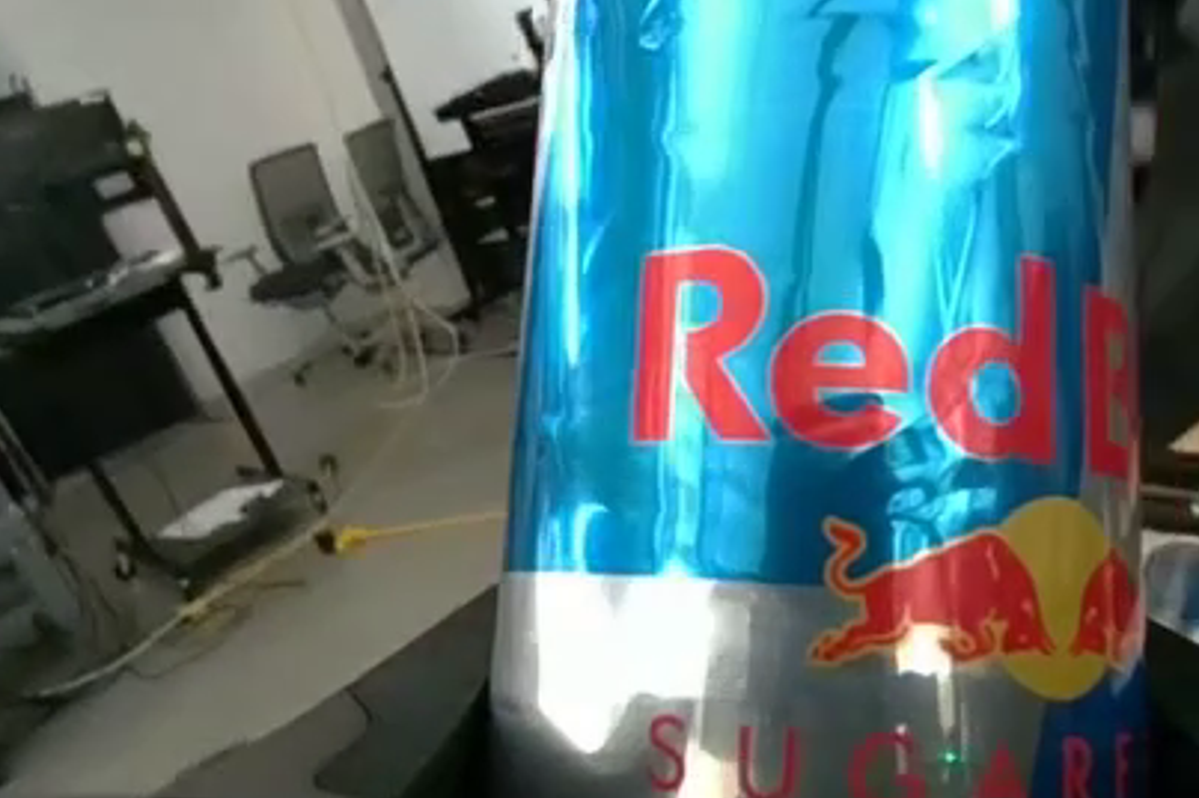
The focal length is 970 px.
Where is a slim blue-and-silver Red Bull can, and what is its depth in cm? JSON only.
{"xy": [819, 692], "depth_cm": 6.3}
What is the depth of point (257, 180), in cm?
407.3
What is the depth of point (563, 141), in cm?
7.7
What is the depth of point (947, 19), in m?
0.069
